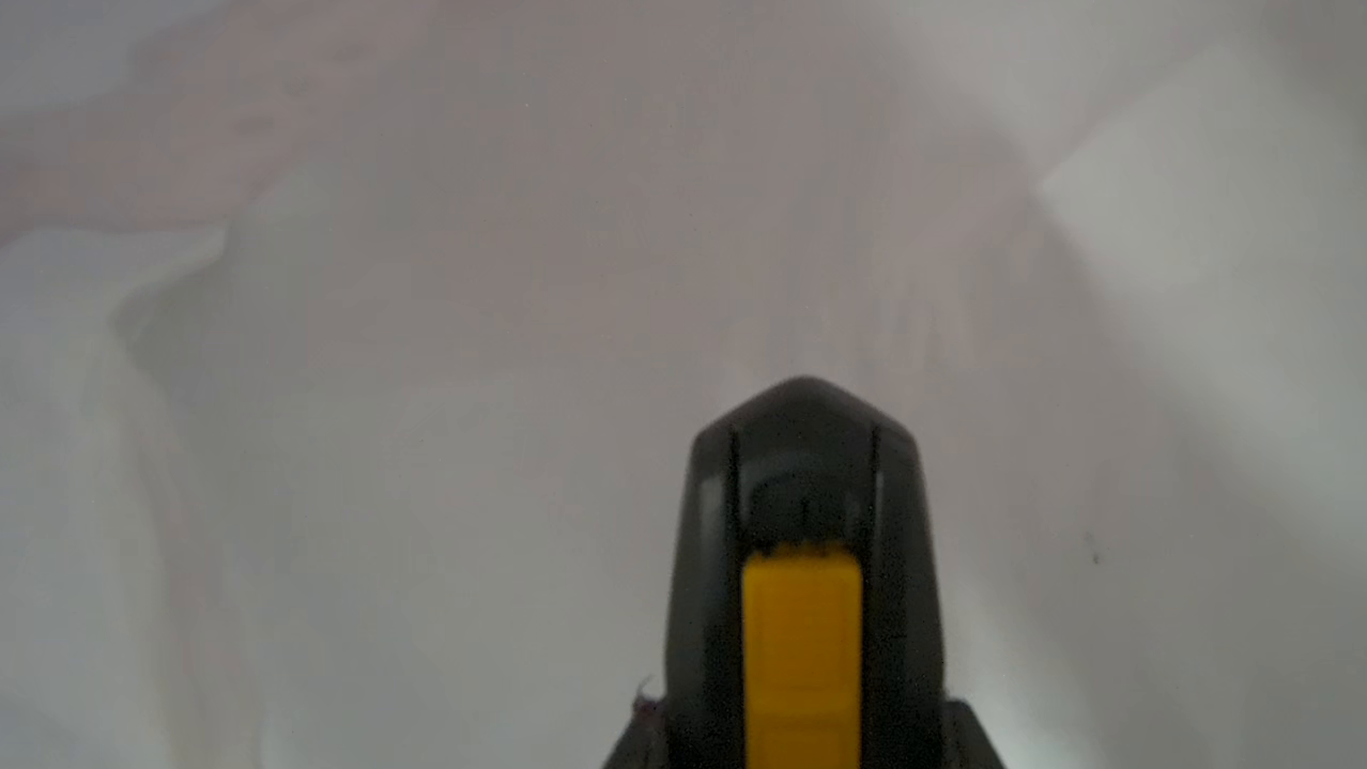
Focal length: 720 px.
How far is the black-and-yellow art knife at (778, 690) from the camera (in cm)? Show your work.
Real span: about 3.1 cm
Edges: (666, 690), (942, 690)
Apparent span = 942 - 666 = 276 px
Distance = focal length * real span / apparent span = 720 * 3.1 / 276 = 8.1 cm
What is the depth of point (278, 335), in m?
0.204
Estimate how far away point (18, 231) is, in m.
0.217
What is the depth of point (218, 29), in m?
0.217
